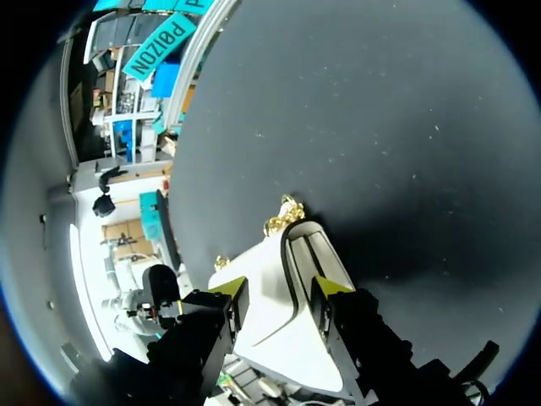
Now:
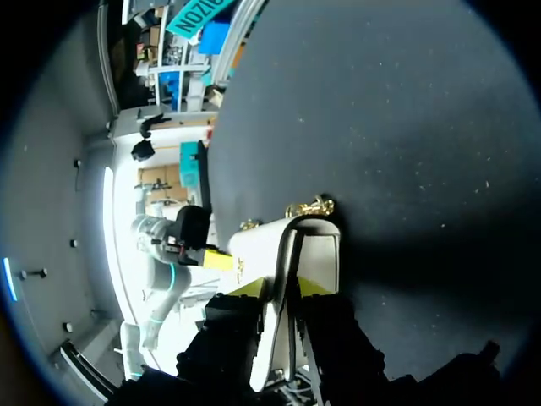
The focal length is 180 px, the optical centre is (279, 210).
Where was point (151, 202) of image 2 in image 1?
[119, 259]
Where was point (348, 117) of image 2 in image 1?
[302, 122]
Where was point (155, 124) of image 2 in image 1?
[112, 178]
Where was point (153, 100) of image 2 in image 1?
[109, 151]
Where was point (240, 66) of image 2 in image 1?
[193, 104]
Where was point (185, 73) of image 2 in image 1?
[137, 121]
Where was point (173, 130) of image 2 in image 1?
[130, 183]
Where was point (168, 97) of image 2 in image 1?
[123, 148]
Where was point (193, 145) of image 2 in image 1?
[151, 195]
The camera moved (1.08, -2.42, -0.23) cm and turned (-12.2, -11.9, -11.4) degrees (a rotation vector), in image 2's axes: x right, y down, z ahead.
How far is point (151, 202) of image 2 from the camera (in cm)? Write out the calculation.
Match in image 1: (119, 259)
Lens distortion: too large to triangulate
Depth by eye ≈ 181.5 cm
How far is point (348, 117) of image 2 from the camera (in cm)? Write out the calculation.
Match in image 1: (302, 122)
Lens distortion: too large to triangulate
Depth by eye ≈ 11.1 cm
